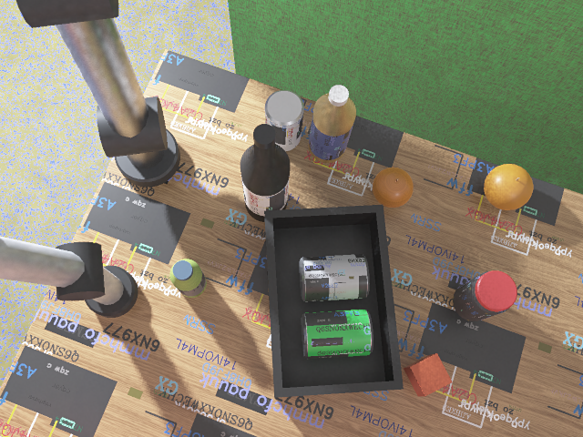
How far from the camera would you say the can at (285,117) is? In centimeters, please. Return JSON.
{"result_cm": 101.4}
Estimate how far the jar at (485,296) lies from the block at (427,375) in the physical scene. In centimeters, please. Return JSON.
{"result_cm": 15.9}
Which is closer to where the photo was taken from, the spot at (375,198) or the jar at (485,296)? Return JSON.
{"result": "jar at (485,296)"}
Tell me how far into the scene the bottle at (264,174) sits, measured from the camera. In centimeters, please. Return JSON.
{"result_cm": 88.7}
